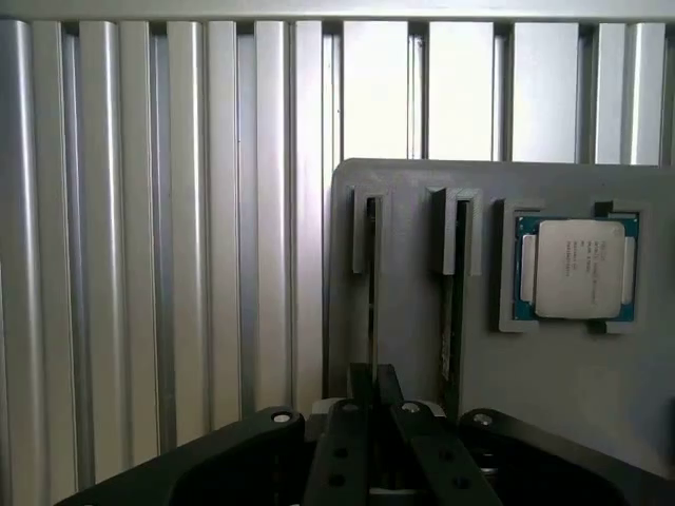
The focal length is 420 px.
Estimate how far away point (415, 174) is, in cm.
18.5
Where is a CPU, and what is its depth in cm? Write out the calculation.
Position in the image: (575, 268)
Edges: (515, 266), (634, 268)
Span in the image = √((634 - 515)² + (268 - 266)²) = 119 px
Actual span ≈ 5.1 cm
Distance from the camera = focal length × actual span / span in the image = 420 × 5.1 / 119 = 18.0 cm
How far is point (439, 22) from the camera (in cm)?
19.1
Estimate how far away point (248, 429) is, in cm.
9.5
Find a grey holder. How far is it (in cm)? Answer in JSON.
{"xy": [406, 338], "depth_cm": 18.8}
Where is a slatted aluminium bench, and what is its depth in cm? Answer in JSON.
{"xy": [158, 264], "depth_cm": 19.6}
